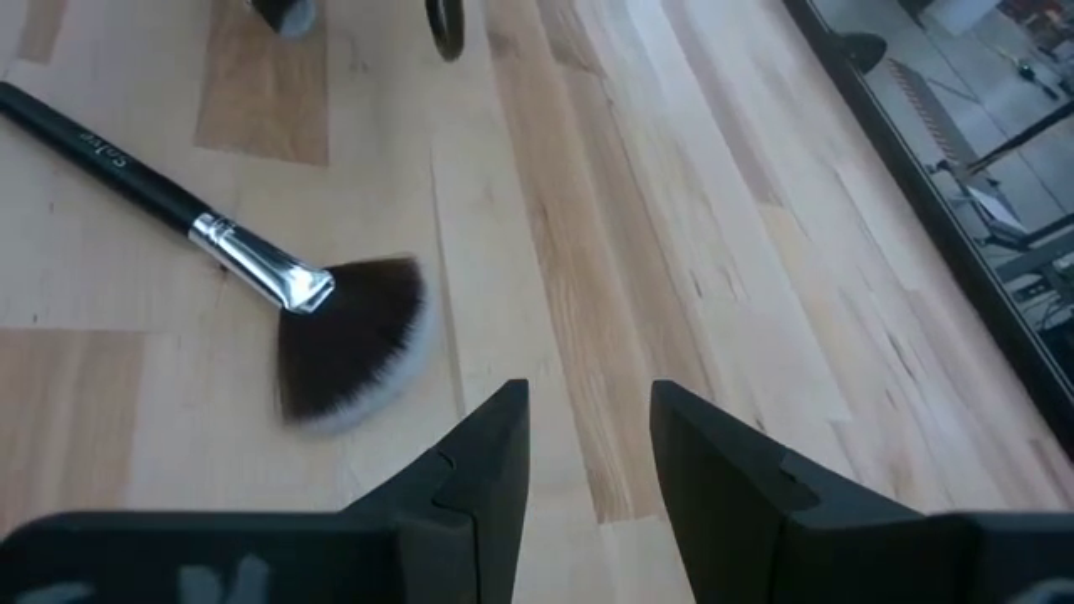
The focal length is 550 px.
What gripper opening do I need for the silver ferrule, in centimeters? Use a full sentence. The physical width of the silver ferrule comes out to 1.4 cm.
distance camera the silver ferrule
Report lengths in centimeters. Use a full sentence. The silver ferrule sits 17.4 cm from the camera.
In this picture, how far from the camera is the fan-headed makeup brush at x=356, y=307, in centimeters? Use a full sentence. Relative to the camera, the fan-headed makeup brush at x=356, y=307 sits at a depth of 18.7 cm.
